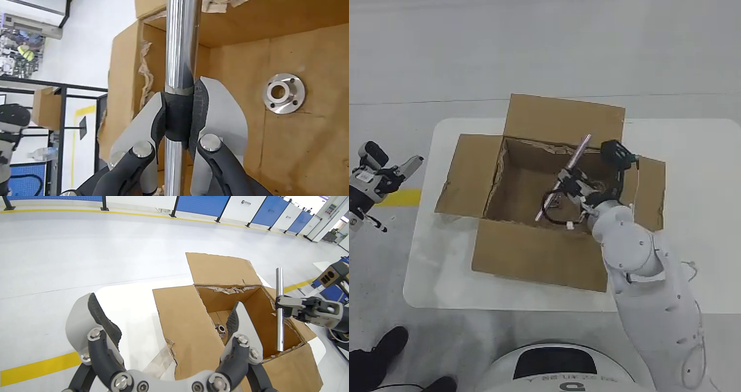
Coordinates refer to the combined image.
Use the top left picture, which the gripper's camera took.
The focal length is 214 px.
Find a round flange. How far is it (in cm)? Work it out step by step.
Pixel: (283, 93)
Opposite edges: (263, 94), (305, 94)
Size in pixels = 305 - 263 = 42 px
Actual size: about 5.3 cm
Depth = focal length * actual size / size in pixels = 214 * 5.3 / 42 = 27.0 cm
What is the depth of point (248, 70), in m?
0.342
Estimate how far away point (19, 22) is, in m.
4.029
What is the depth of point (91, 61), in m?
2.882
